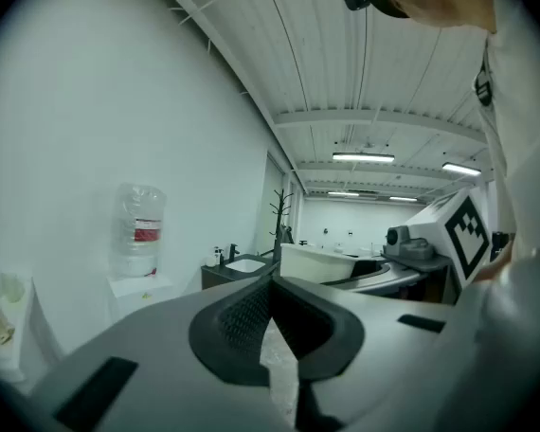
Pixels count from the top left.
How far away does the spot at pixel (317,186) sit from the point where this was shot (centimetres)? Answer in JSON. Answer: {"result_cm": 463.0}
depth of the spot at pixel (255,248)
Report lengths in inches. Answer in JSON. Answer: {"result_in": 90.4}
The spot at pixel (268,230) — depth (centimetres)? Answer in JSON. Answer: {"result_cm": 314.8}
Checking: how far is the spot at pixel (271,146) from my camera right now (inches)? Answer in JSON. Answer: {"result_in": 99.6}
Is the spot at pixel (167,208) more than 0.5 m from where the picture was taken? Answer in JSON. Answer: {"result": true}
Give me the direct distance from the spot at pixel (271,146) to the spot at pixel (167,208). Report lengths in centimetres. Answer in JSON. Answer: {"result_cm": 223.1}
